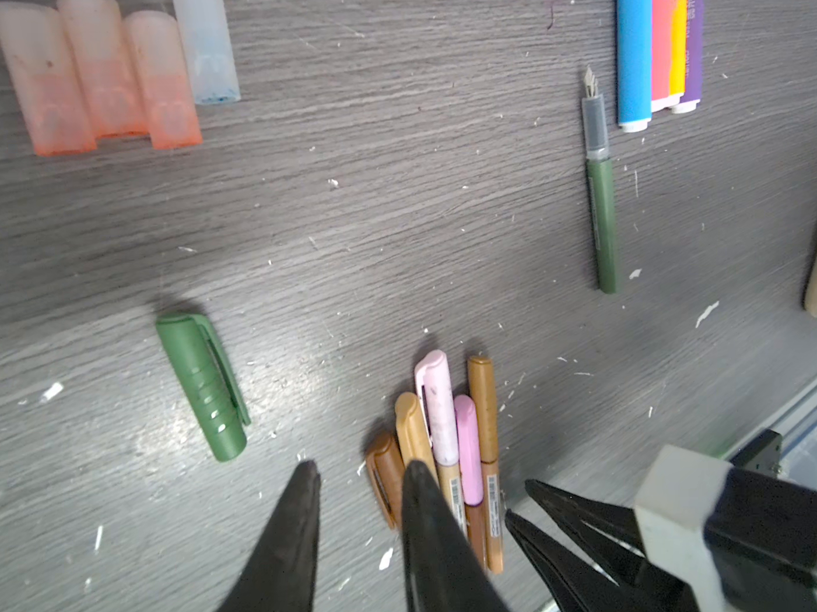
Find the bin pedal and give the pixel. not found
